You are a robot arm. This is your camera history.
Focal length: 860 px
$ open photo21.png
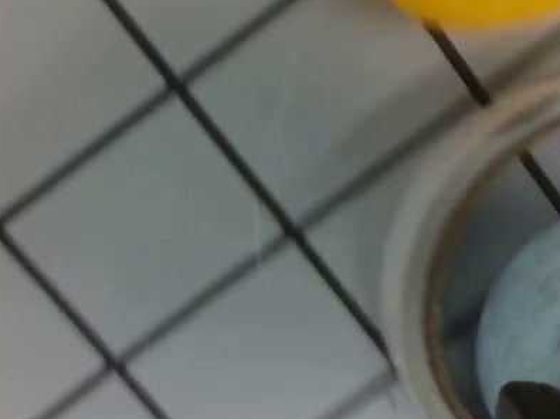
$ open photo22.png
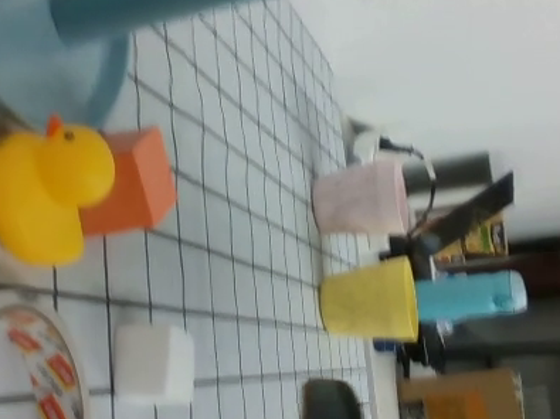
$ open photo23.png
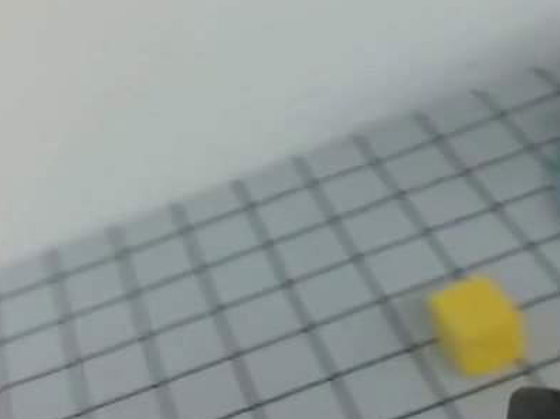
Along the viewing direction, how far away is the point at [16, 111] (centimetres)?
57.0
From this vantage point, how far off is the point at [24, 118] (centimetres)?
57.5
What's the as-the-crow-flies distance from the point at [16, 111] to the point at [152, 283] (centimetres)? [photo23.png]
14.8
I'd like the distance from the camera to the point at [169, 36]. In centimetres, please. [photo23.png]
57.2
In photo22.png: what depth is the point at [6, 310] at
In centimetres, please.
28.9
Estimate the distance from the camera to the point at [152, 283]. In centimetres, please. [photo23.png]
59.5
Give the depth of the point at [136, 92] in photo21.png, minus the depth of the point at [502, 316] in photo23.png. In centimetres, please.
-29.0
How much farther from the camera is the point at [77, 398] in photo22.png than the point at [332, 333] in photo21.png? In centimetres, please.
14.0
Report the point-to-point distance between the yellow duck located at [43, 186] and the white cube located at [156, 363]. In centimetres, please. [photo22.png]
11.5
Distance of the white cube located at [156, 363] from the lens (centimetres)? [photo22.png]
38.9
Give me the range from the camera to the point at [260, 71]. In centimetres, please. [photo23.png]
61.1
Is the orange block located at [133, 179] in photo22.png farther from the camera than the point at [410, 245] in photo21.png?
yes
